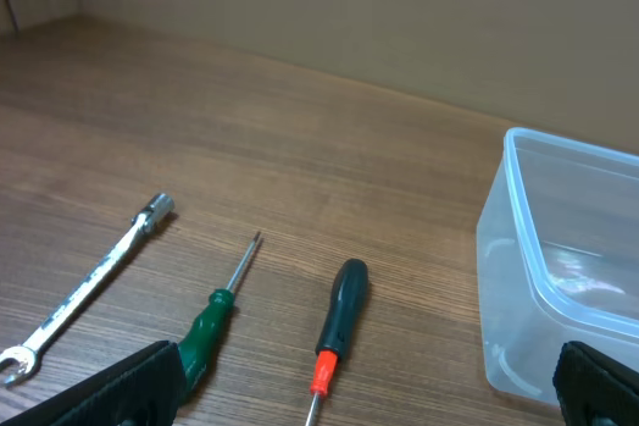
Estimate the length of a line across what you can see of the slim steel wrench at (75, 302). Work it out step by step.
Real size ≈ 13.6 cm
Edges: (16, 363), (174, 203)
Size in pixels = sqrt((174 - 16)^2 + (363 - 203)^2) = 225 px
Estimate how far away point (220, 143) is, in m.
0.393
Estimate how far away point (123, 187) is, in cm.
32.0
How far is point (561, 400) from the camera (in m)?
0.095
